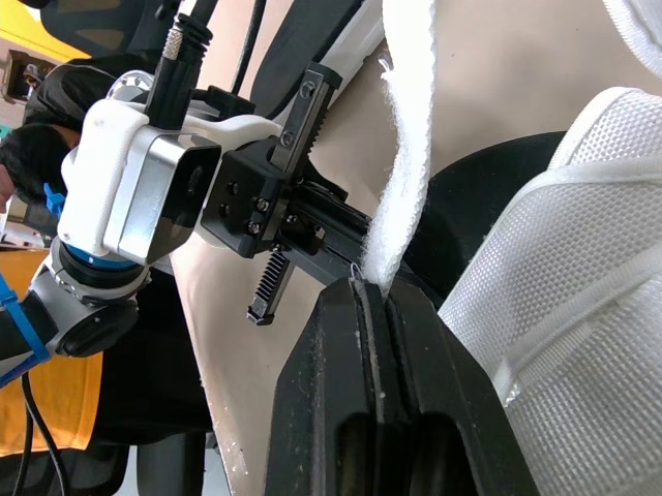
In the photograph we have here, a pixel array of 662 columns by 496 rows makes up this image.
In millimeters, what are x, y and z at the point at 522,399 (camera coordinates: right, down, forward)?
(43, 34, 91)

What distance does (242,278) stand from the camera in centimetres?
30.1

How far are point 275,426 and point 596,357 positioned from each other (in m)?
0.068

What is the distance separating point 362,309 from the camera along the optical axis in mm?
73

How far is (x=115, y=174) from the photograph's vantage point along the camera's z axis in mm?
113

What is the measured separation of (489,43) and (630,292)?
132mm

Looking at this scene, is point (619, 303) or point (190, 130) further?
point (190, 130)

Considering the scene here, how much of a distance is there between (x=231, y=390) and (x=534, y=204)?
0.795 feet

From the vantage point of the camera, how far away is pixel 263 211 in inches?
6.04

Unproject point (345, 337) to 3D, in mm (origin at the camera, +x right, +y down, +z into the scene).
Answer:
(2, 14, 65)

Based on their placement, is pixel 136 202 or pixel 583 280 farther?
pixel 136 202

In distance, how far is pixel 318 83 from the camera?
0.492 feet

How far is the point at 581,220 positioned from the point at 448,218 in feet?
0.165

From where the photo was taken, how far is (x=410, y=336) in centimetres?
6.6

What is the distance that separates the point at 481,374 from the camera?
0.212 ft

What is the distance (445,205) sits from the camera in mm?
150

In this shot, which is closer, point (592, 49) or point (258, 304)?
point (592, 49)
